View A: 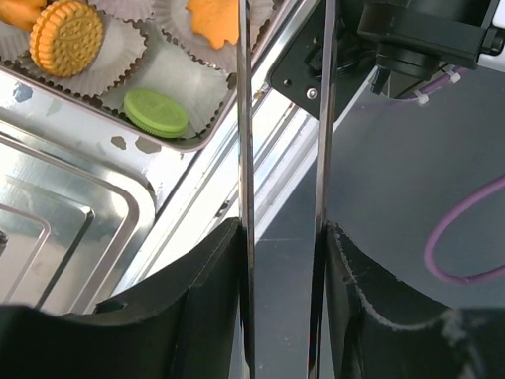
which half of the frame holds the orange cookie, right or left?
left
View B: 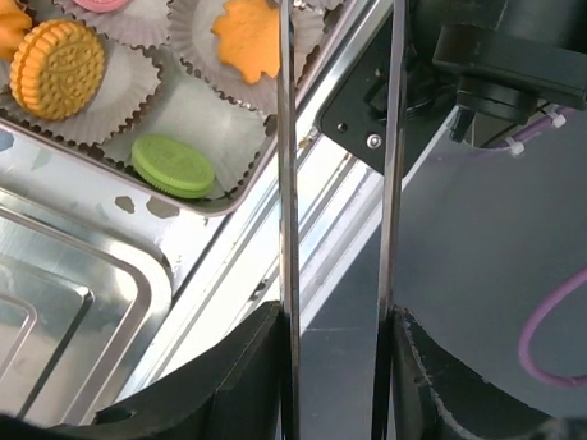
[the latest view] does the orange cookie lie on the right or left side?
left
